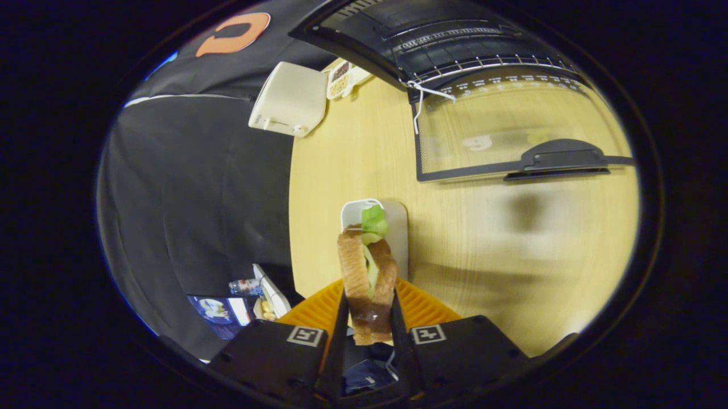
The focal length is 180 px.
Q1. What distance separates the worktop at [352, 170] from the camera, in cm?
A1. around 29.0 cm

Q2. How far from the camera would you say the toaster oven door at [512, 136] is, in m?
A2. around 0.126 m

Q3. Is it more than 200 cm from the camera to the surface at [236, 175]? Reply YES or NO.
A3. NO

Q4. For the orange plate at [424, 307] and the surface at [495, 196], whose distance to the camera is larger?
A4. the surface at [495, 196]

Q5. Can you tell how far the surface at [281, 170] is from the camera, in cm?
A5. around 88.1 cm

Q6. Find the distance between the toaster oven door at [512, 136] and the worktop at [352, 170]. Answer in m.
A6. around 0.236 m

